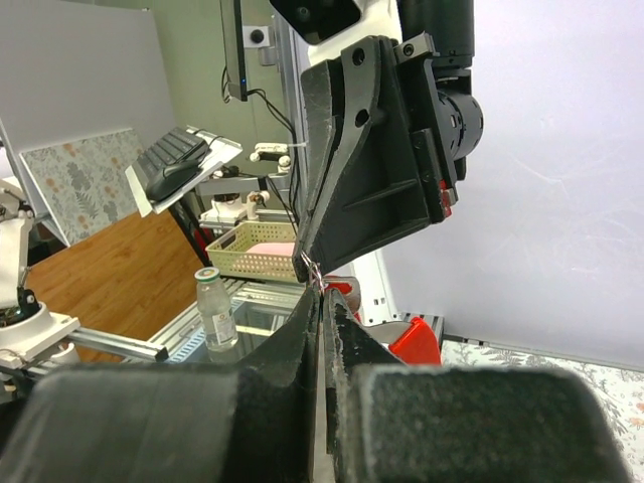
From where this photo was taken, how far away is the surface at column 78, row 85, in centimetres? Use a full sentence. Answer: The surface at column 78, row 85 lies at roughly 200.4 centimetres from the camera.
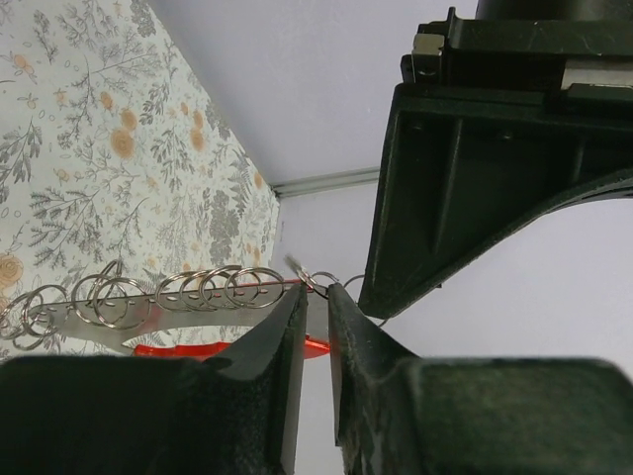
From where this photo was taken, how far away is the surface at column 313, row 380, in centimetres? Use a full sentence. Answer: The surface at column 313, row 380 lies at roughly 77.4 centimetres from the camera.
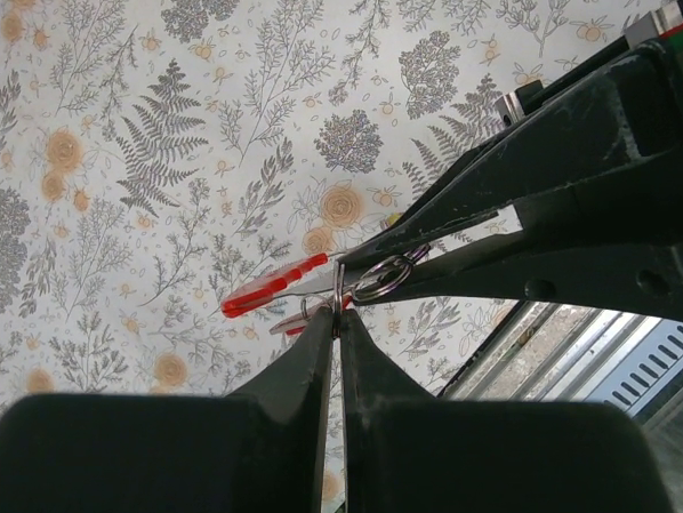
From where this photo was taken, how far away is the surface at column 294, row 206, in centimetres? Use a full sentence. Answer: The surface at column 294, row 206 lies at roughly 43.0 centimetres from the camera.
